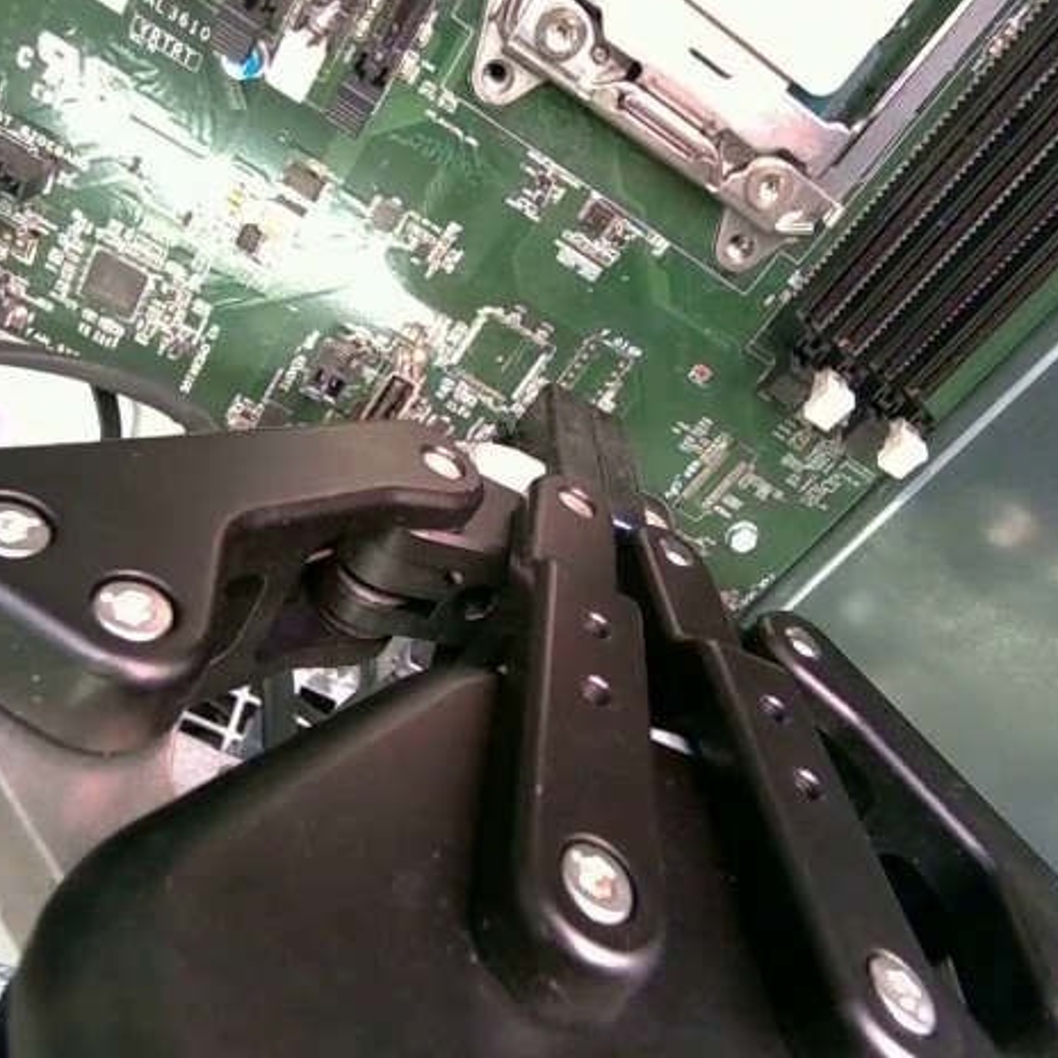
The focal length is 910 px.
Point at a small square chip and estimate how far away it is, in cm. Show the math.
Pixel: (115, 288)
Edges: (88, 272), (141, 298)
Size in the image = √((141 − 88)² + (298 − 272)²) = 59 px
Physical size ≈ 1.1 cm
Depth = focal length × physical size / size in the image = 910 × 1.1 / 59 = 17.0 cm
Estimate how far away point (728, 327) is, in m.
0.184
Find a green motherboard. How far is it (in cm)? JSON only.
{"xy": [231, 247], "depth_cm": 17.4}
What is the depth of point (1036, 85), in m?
0.158
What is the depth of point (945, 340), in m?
0.184
